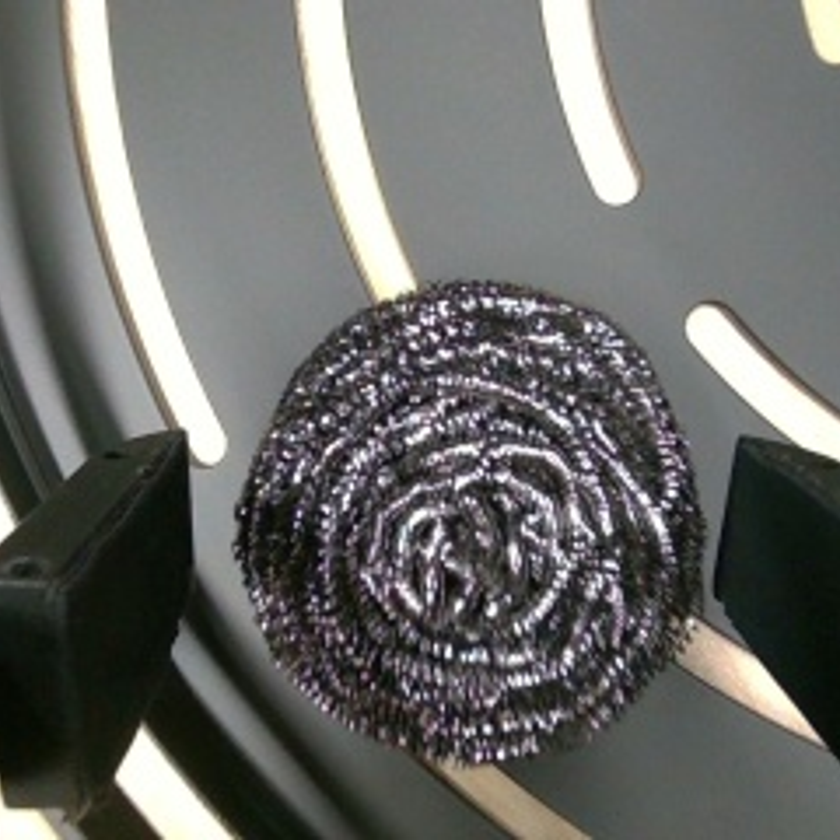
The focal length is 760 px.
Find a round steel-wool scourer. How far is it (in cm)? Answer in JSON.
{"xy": [470, 526], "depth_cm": 9.1}
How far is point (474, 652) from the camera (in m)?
0.09
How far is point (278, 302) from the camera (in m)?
0.13
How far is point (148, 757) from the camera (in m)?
0.14
